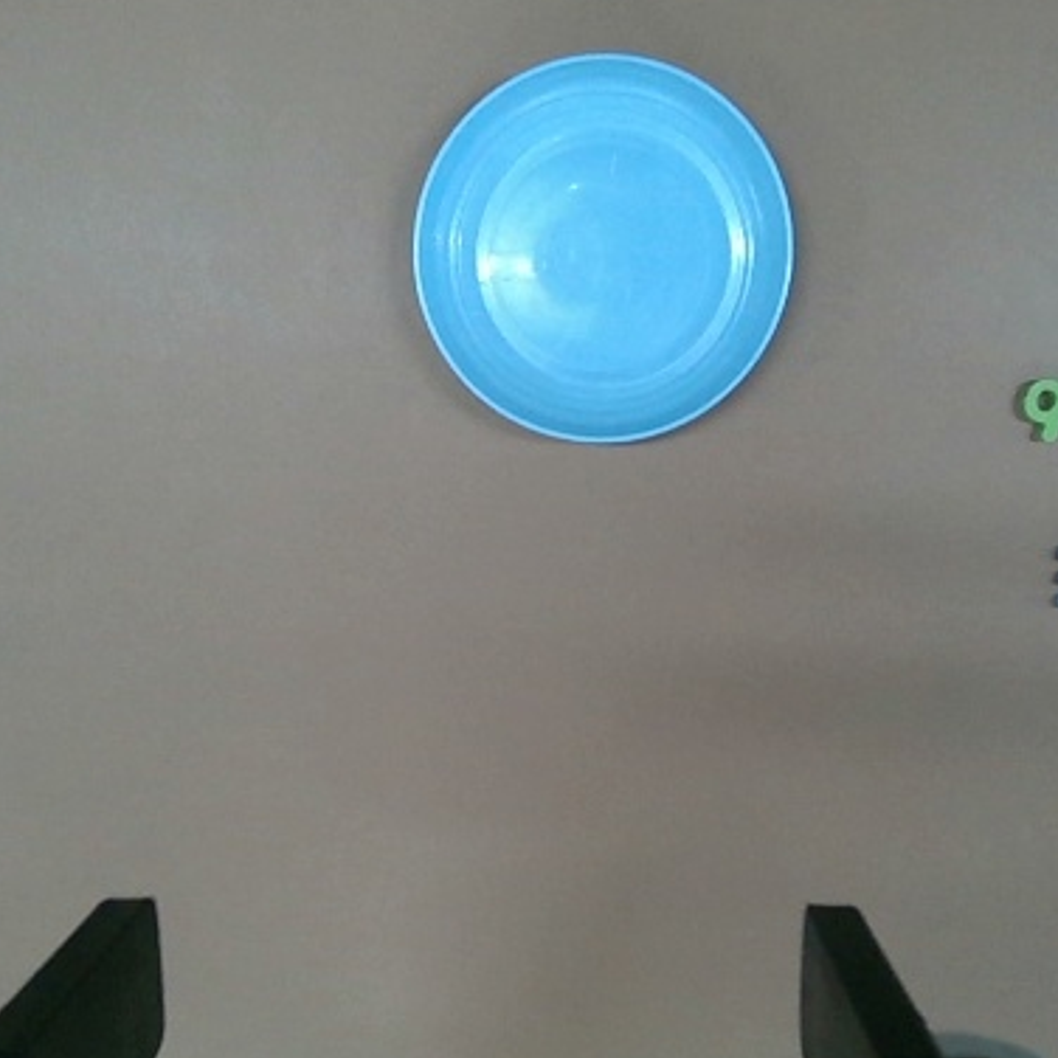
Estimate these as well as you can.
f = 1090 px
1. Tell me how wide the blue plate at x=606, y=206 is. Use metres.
0.20
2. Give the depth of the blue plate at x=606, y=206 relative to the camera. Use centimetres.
58
